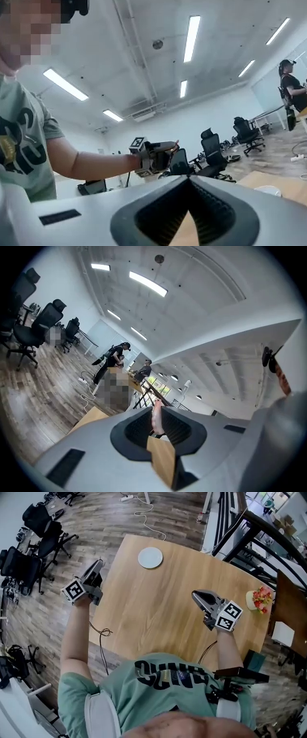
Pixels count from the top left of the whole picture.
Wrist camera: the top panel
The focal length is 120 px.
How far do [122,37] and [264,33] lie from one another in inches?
204.21

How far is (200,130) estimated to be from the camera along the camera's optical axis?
5.184 meters

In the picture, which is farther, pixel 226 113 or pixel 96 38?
pixel 226 113

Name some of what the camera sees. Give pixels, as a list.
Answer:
- plate [268,190]

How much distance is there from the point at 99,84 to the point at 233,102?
555.3 centimetres

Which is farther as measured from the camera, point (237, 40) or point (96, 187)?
point (237, 40)

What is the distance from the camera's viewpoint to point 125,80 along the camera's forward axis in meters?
3.809

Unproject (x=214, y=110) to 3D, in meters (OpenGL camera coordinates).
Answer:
(2.773, 0.566, -5.146)

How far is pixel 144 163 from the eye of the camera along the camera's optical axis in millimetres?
453

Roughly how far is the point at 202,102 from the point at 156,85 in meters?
2.330

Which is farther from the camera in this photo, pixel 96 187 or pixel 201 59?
pixel 201 59

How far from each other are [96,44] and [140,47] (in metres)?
0.964

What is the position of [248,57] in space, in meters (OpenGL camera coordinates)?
(4.465, 3.303, -4.286)

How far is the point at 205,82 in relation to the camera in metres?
5.257

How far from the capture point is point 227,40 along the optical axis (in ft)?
10.524

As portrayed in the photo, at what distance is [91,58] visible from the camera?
263.5cm

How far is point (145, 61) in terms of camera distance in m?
3.403

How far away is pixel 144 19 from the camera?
218.6 centimetres
